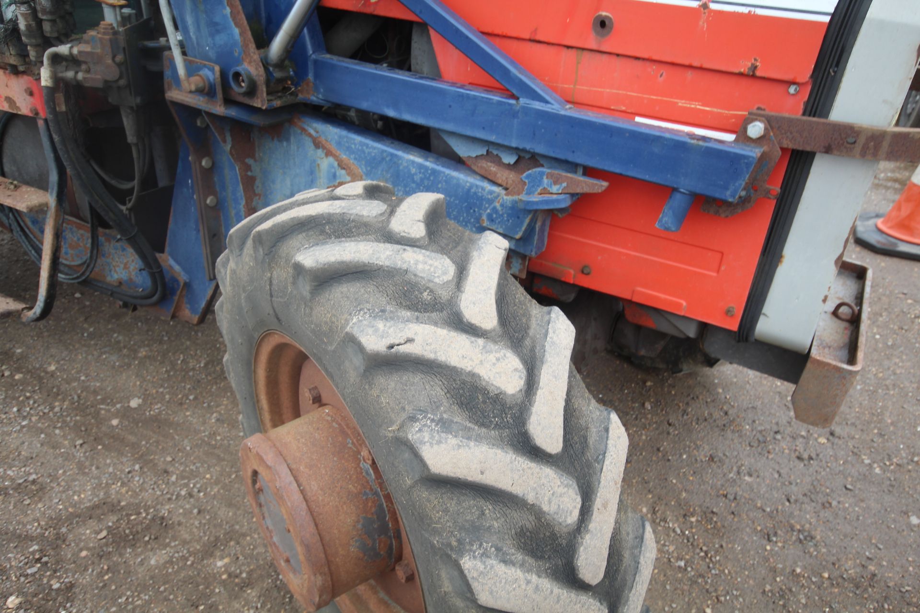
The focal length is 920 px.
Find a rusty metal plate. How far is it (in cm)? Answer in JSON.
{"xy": [834, 348], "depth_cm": 173.1}
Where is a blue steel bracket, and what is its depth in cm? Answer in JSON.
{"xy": [538, 129], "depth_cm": 160.0}
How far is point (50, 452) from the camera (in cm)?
214.3
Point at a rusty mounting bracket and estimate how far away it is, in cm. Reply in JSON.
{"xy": [759, 169], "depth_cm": 149.1}
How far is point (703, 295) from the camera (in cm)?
166.2
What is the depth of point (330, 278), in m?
1.382
